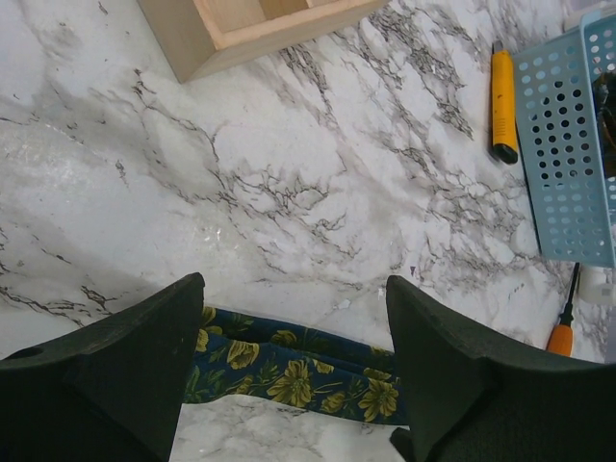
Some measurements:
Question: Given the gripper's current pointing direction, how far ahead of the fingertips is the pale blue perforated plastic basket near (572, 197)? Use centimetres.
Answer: 24.1 centimetres

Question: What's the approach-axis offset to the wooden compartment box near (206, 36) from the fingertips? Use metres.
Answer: 0.104 metres

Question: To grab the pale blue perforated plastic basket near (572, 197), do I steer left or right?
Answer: Right

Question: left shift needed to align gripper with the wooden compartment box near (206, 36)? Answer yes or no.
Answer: Yes

